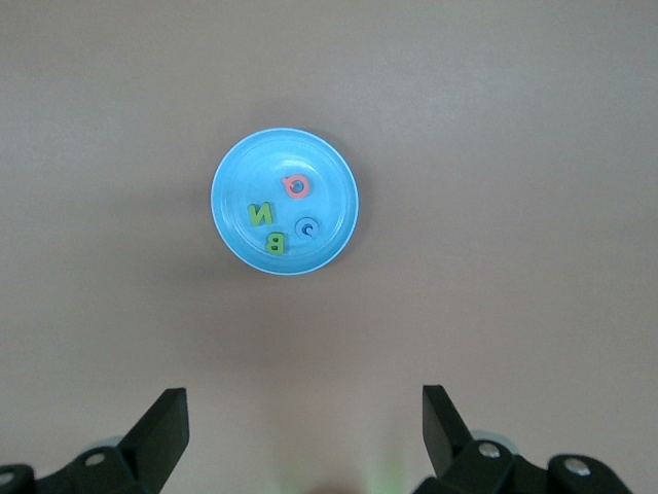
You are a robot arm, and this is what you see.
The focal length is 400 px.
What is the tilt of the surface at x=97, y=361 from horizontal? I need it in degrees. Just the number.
0

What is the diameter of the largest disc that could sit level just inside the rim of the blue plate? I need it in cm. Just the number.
18.7

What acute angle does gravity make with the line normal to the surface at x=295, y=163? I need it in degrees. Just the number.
2

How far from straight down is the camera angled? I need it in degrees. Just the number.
16

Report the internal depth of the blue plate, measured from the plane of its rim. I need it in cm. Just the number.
2.1

